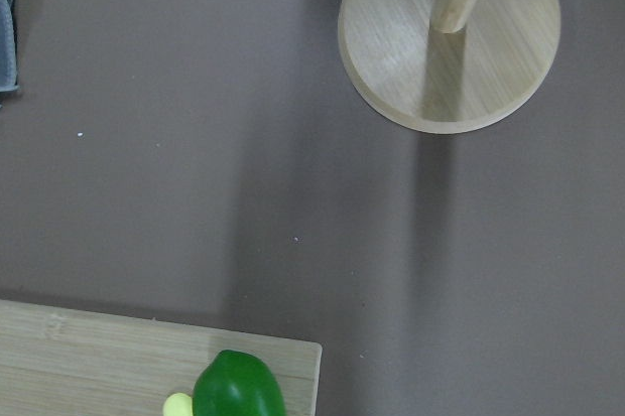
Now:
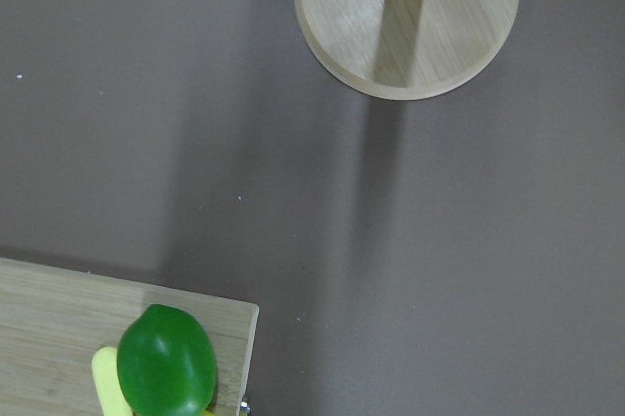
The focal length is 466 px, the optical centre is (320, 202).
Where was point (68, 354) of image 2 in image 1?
[139, 401]
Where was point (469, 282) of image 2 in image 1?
[532, 311]
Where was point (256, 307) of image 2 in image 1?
[319, 346]
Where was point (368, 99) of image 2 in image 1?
[417, 135]
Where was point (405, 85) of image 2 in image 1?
[454, 119]
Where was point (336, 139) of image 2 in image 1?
[387, 176]
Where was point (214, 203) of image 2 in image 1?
[271, 246]
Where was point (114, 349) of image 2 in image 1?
[185, 395]
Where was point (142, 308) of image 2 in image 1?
[210, 353]
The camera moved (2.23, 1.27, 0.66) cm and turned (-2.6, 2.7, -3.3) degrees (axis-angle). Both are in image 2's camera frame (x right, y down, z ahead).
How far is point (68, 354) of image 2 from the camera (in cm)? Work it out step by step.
Match in image 1: (139, 401)
Lens distortion: small
Without the rotation = (139, 401) rotated by (2.6, -2.7, 3.3) degrees = (106, 369)
Disparity in x = 106 - 68 = 38 px
Pixels from centre = 106 - 320 = -214 px
Depth = (focal length · move right - pixels from centre · move ahead) / disparity = (466 · 2.23 - (-214) · 0.66) / 38 = (1039.18 - (-141.24)) / 38 = 1180.42 / 38 = 31.1 cm
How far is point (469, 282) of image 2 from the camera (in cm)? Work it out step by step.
Match in image 1: (532, 311)
Lens distortion: small
Without the rotation = (532, 311) rotated by (2.6, -2.7, 3.3) degrees = (498, 298)
Disparity in x = 498 - 469 = 29 px
Pixels from centre = 498 - 320 = 178 px
Depth = (focal length · move right - pixels from centre · move ahead) / disparity = (466 · 2.23 - 178 · 0.66) / 29 = (1039.18 - 117.48) / 29 = 921.7 / 29 = 31.8 cm
